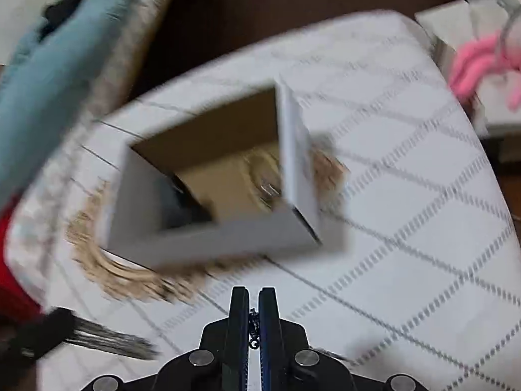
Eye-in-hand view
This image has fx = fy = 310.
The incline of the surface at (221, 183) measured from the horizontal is 1 degree.
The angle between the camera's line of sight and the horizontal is 53 degrees.
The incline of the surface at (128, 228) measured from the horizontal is 90 degrees.
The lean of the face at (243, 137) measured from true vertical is 4 degrees.
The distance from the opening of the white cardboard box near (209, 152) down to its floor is 71 mm.
